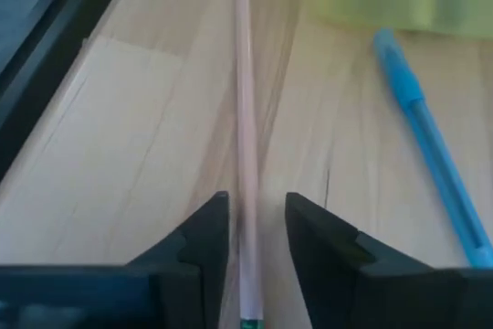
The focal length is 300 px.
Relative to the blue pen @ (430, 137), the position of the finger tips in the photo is lower.
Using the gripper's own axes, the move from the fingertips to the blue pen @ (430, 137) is 7.2 cm to the right, 2.4 cm up and 2.1 cm forward.
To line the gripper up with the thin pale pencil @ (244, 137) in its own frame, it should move 0.4 cm to the left and 2.4 cm up.
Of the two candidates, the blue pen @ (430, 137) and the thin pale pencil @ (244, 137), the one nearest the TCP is the thin pale pencil.
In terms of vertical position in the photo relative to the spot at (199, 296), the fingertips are further up.
